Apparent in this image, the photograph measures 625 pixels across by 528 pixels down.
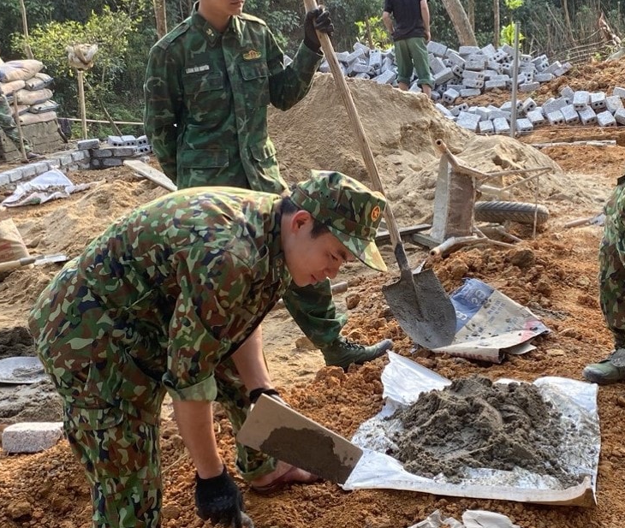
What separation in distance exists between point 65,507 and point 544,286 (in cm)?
320

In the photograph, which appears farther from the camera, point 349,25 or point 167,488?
point 349,25

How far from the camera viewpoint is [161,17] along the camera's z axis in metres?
10.4

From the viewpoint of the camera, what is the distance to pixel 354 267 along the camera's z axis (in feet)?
22.2

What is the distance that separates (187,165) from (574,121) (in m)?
9.64

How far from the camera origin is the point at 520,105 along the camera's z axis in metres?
13.1

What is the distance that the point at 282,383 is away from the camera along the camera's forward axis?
476cm

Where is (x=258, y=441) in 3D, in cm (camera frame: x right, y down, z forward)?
(-17, 55, 246)

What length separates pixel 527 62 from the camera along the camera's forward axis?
15.2 m

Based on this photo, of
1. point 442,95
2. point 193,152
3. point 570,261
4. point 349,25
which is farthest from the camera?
point 349,25

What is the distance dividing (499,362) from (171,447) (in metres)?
1.77

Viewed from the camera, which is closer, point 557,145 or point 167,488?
point 167,488

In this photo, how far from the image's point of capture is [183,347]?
2.09 metres

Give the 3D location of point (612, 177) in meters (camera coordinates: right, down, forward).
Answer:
(3.39, -0.98, 8.99)

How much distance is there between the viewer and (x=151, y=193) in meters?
8.86

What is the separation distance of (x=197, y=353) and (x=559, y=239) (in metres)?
4.95

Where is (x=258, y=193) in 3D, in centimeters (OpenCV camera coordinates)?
(-16, -20, 236)

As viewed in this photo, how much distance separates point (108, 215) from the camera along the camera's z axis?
8.25m

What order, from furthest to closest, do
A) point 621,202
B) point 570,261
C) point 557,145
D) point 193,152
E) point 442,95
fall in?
point 442,95
point 557,145
point 570,261
point 193,152
point 621,202

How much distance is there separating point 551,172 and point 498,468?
222 inches

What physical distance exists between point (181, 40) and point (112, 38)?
43.2ft

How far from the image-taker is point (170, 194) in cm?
229

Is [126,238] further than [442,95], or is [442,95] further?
[442,95]
